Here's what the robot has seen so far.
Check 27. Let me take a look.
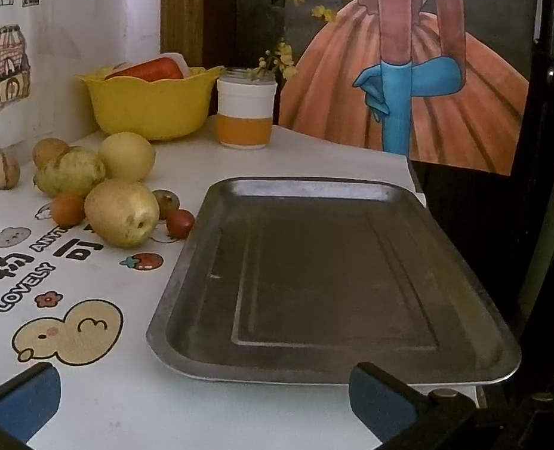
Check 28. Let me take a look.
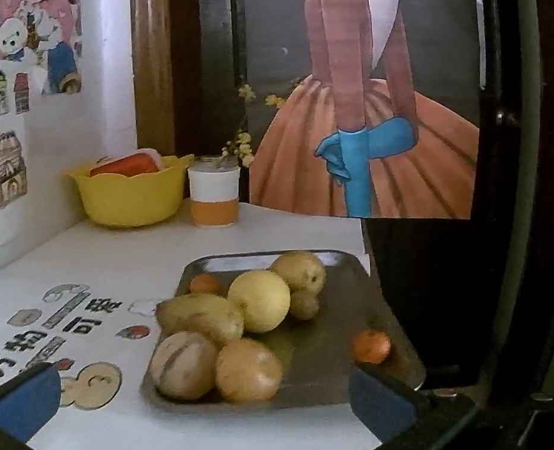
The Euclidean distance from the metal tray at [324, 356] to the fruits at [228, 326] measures 8.3 centimetres.
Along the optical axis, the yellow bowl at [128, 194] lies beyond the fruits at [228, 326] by 30.4 centimetres.
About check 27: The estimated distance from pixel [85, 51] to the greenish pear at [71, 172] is 32.1 centimetres.
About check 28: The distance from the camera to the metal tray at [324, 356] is 35.2 centimetres.
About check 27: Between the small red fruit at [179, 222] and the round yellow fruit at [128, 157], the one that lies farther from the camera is the round yellow fruit.
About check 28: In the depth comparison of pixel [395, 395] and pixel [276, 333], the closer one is pixel [395, 395].
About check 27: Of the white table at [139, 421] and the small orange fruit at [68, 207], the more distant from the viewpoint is the small orange fruit.
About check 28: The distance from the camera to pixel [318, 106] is 102.3 centimetres.
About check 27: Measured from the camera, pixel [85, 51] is 59.9 centimetres away.
